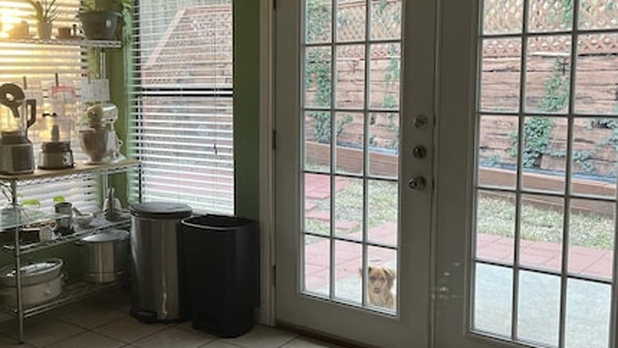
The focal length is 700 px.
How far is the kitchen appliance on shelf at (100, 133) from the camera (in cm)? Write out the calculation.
Endpoints: (99, 102), (99, 163)
Physical span ≈ 36.0 cm
Span in the image = 163 − 102 = 61 px
Depth = focal length × physical span / span in the image = 700 × 36.0 / 61 = 413.1 cm
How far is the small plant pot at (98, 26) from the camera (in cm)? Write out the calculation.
Endpoints: (80, 24), (123, 24)
Physical span ≈ 25.3 cm
Span in the image = 123 − 80 = 43 px
Depth = focal length × physical span / span in the image = 700 × 25.3 / 43 = 411.9 cm
